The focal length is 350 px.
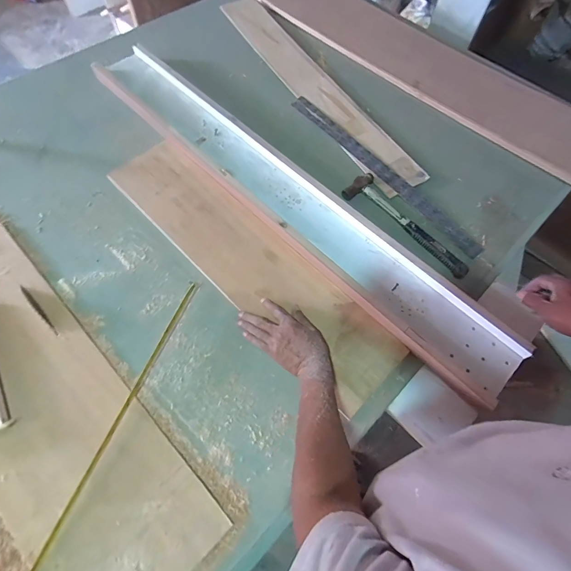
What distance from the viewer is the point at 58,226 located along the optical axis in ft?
2.48

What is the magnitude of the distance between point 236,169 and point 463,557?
0.79 meters

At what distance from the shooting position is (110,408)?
0.59 m

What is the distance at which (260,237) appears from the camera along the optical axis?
2.445ft

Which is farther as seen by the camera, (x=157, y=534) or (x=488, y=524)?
(x=157, y=534)

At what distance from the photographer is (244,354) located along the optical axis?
637 millimetres

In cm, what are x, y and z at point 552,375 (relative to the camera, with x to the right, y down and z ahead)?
(110.5, 37.3, 145.9)

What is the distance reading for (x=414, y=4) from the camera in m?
1.76

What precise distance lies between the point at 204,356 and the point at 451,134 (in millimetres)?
850

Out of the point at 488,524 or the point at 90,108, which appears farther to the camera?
the point at 90,108

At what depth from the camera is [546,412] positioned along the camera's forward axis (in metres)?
1.42

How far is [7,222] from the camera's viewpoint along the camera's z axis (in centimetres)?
75.3

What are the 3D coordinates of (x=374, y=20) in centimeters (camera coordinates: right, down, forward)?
(30.3, -90.5, 119.7)

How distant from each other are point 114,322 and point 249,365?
267mm

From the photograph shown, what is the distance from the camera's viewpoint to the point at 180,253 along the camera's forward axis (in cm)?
72.5

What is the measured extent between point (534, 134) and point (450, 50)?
34.5cm

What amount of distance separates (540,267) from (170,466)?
5.467ft

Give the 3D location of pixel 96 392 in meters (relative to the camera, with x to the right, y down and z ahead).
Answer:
(-0.319, 0.180, 0.592)

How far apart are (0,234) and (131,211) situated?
26.8 centimetres

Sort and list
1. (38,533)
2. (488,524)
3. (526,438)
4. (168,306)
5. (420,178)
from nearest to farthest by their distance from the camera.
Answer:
1. (488,524)
2. (526,438)
3. (38,533)
4. (168,306)
5. (420,178)

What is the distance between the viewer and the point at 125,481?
53.5 centimetres

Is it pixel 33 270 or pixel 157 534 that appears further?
pixel 33 270

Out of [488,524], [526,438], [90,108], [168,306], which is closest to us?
[488,524]
